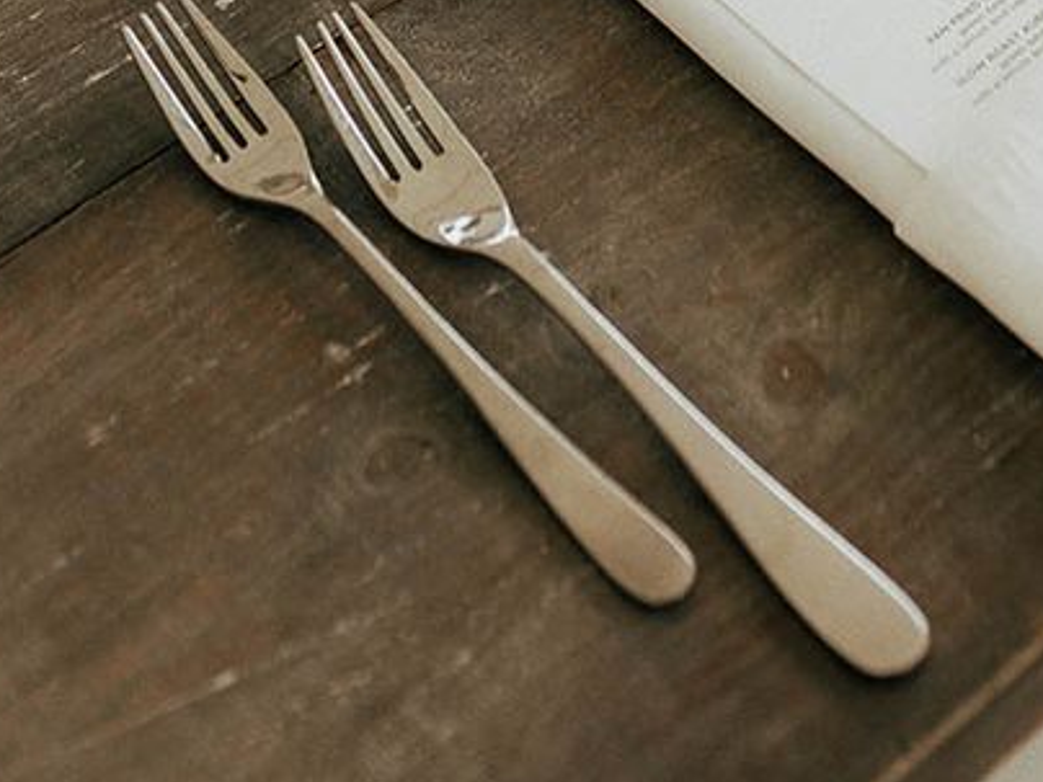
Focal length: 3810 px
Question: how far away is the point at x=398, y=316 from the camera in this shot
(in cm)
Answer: 84 cm

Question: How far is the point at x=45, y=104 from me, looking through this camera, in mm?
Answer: 877 mm

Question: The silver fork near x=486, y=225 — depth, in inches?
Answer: 33 in

